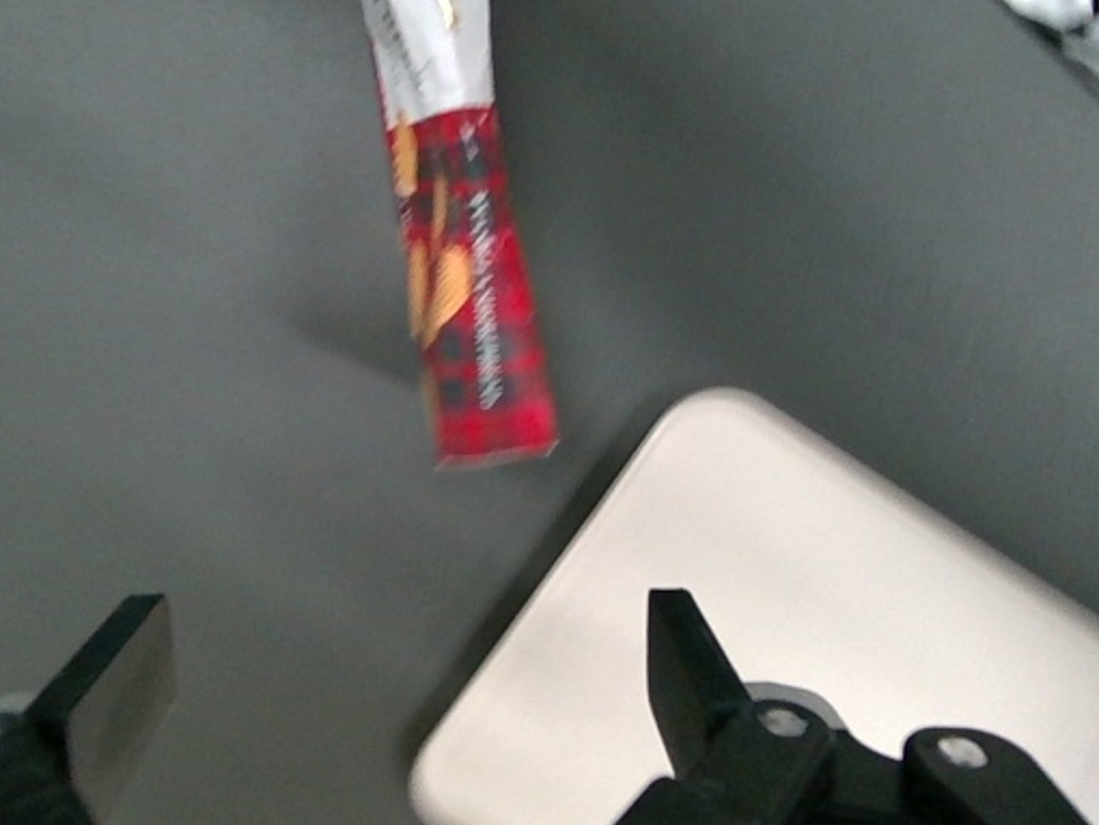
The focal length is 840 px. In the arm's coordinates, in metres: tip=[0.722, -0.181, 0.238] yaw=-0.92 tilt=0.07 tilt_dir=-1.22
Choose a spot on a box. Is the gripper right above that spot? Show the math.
Box: at (440, 154)
Spot straight below the gripper: (404, 357)
Offset right in the picture ≈ 0.014 m
Offset up in the picture ≈ 0.090 m
Picture right, in the arm's axes = (cos(yaw), sin(yaw)) = (cos(-0.92), sin(-0.92)) = (0.606, -0.796)
Picture up, in the arm's axes = (-sin(yaw), cos(yaw)) = (0.796, 0.606)
Move = offset right * picture right + offset up * picture up = 0.014 * (0.606, -0.796) + 0.090 * (0.796, 0.606) = (0.080, 0.043) m
Goal = tip + move = (0.722, -0.181) + (0.080, 0.043) = (0.802, -0.138) m
Length of the move = sqrt(0.080^2 + 0.043^2) = 0.091 m
Lined up (within 0.02 m)? 0.091 >= 0.02, so no
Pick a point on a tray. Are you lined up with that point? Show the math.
Tray: at (804, 647)
Spot straight below the gripper: (404, 357)
Offset right in the picture ≈ 0.201 m
Offset up in the picture ≈ -0.157 m
Picture right, in the arm's axes = (cos(yaw), sin(yaw)) = (cos(-0.92), sin(-0.92)) = (0.606, -0.796)
Picture up, in the arm's axes = (-sin(yaw), cos(yaw)) = (0.796, 0.606)
Move = offset right * picture right + offset up * picture up = 0.201 * (0.606, -0.796) + (-0.157) * (0.796, 0.606) = (-0.003, -0.255) m
Goal = tip + move = (0.722, -0.181) + (-0.003, -0.255) = (0.719, -0.436) m
Length of the move = sqrt((-0.003)^2 + (-0.255)^2) = 0.255 m
Lined up (within 0.02 m)? 0.255 >= 0.02, so no
